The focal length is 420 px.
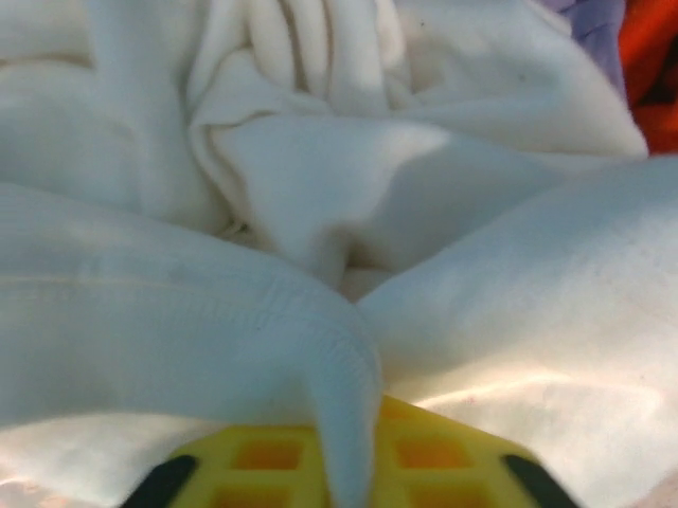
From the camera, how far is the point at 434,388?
8.6 centimetres

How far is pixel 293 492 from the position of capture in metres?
0.055

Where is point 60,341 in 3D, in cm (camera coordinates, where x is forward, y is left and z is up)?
(7.7, 5.2, -1.6)

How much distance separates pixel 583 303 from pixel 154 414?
85 mm

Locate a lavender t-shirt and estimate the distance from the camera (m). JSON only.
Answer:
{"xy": [604, 32], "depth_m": 0.117}

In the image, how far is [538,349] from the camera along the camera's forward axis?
0.270 ft

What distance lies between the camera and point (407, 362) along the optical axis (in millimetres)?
82

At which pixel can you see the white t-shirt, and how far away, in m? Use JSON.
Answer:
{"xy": [318, 180], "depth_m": 0.094}

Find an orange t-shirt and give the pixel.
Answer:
(652,53)

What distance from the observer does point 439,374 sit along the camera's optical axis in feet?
0.274

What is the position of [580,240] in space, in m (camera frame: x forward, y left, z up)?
(0.078, -0.046, 0.003)

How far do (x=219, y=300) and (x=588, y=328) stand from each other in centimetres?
7.1

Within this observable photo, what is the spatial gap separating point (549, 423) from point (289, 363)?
2.86 inches

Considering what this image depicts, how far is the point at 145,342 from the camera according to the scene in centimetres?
7.6

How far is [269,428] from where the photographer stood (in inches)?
2.85

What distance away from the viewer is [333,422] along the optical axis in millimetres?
65

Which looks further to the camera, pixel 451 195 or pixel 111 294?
pixel 451 195

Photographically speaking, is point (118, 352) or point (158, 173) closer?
point (118, 352)

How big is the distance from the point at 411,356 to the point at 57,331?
0.067 m
